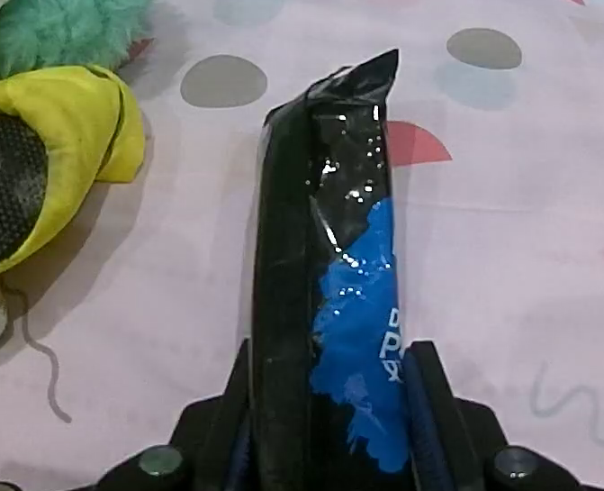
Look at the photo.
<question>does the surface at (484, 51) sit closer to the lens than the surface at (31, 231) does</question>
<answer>No.</answer>
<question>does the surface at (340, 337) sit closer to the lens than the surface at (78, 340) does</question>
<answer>Yes.</answer>
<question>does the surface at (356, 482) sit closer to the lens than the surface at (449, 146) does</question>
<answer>Yes.</answer>
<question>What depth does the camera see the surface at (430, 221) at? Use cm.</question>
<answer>About 15.5 cm.</answer>
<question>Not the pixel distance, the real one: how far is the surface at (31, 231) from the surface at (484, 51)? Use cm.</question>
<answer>About 18.0 cm.</answer>
